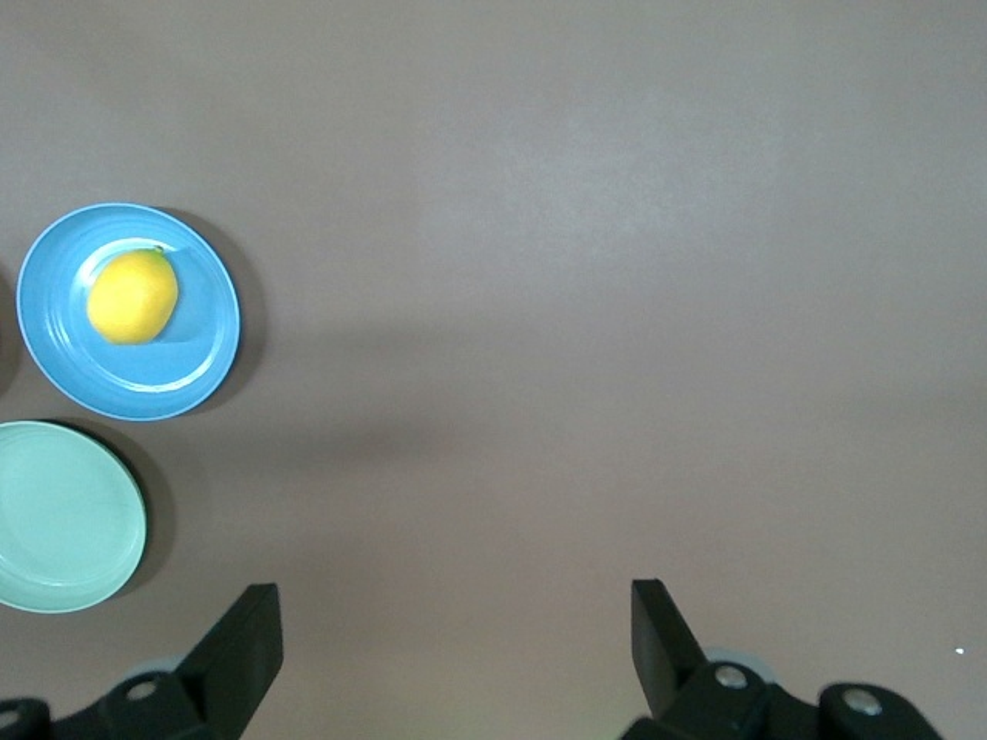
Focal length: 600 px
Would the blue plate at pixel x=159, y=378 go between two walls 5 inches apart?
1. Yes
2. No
2
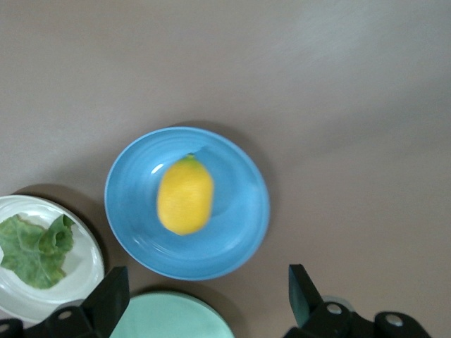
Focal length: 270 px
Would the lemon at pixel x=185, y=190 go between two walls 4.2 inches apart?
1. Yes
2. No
1
